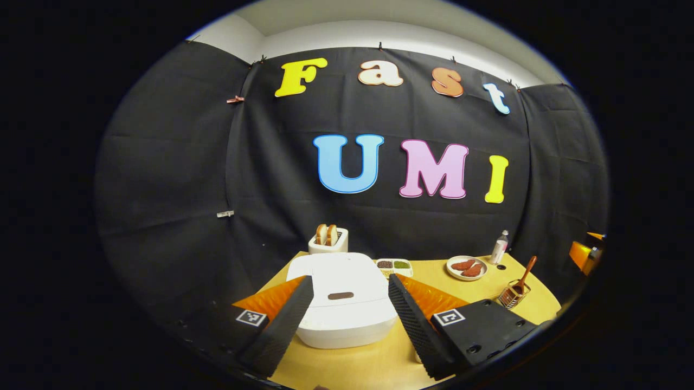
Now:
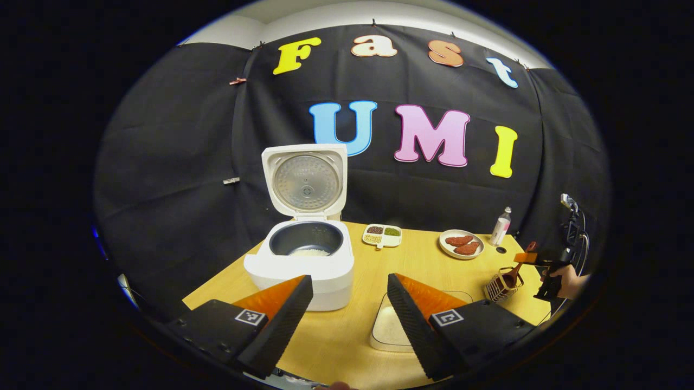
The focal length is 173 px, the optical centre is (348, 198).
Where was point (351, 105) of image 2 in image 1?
[358, 139]
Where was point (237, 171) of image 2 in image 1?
[231, 204]
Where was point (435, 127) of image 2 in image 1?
[437, 161]
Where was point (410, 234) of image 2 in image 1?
[419, 265]
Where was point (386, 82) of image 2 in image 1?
[392, 114]
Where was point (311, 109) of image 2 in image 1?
[315, 141]
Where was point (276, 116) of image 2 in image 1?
[276, 146]
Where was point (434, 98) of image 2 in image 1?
[436, 132]
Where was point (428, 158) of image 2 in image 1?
[431, 192]
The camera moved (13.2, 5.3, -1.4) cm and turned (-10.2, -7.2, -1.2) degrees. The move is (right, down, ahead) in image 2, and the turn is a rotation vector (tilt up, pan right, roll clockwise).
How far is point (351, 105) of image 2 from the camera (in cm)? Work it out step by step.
Same point in image 1: (358, 139)
Lens distortion: too large to triangulate
Depth ≈ 71.1 cm
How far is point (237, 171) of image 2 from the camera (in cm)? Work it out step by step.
Same point in image 1: (231, 204)
Lens distortion: too large to triangulate
Depth ≈ 90.6 cm
